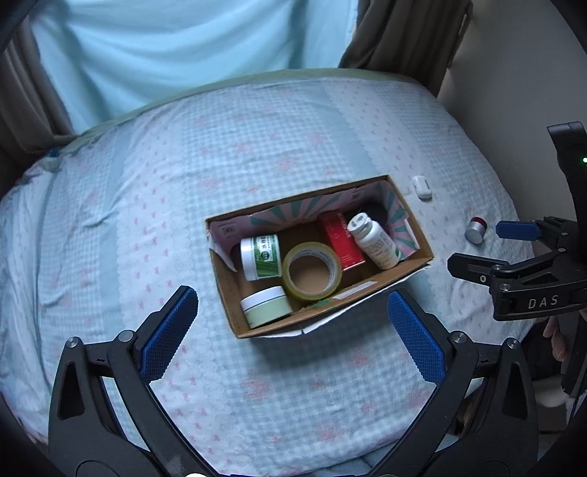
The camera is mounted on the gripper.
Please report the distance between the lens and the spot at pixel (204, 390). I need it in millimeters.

287

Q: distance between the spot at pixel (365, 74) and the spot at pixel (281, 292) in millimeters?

816

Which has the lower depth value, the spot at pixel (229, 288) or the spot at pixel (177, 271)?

spot at pixel (229, 288)

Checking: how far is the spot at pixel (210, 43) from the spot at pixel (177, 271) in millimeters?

842

